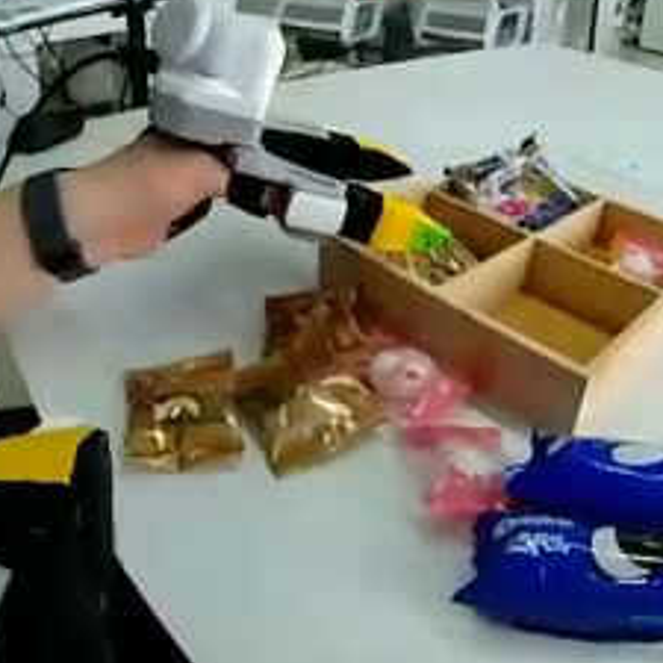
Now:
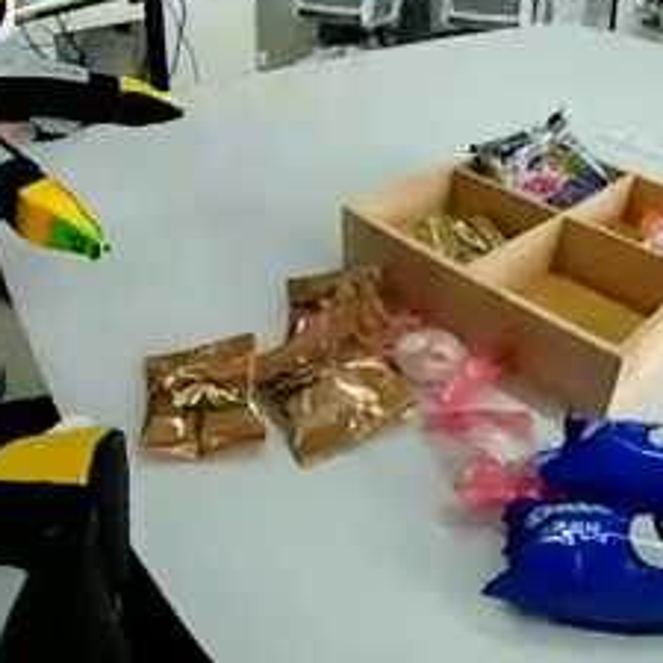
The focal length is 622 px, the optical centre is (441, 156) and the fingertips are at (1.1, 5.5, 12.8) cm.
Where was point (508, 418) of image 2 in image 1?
[478, 434]
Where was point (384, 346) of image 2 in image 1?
[358, 363]
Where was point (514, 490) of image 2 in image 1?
[482, 503]
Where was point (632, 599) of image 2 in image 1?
[594, 608]
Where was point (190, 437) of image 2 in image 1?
[170, 449]
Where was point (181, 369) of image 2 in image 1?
[161, 383]
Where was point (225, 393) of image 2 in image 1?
[204, 406]
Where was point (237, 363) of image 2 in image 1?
[216, 378]
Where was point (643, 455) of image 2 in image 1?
[607, 471]
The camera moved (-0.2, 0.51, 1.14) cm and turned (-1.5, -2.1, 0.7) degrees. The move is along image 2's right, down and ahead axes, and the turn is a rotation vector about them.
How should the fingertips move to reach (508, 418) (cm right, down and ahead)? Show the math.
In image 1: (478, 434)
Lens distortion: too large to triangulate
Depth by eye ≈ 27.9 cm
Right of the camera ≈ 3.2 cm
Down from the camera ≈ 12.6 cm
From the fingertips = (right, down, depth) − fingertips = (3.2, 12.6, 27.9) − (1.1, 5.5, 12.8) = (2.1, 7.1, 15.1) cm
Between the fingers? no
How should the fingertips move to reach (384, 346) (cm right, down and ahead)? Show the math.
In image 1: (358, 363)
Lens distortion: small
Without the rotation = (358, 363) rotated by (1.5, 2.1, -0.7) degrees = (384, 345)
Parallax in y = 345 − 346 = -1 px, too small to triangulate
Depth by eye ≈ 31.2 cm
Right of the camera ≈ -3.0 cm
Down from the camera ≈ 9.9 cm
From the fingertips = (right, down, depth) − fingertips = (-3.0, 9.9, 31.2) − (1.1, 5.5, 12.8) = (-4.1, 4.4, 18.4) cm
Between the fingers? no
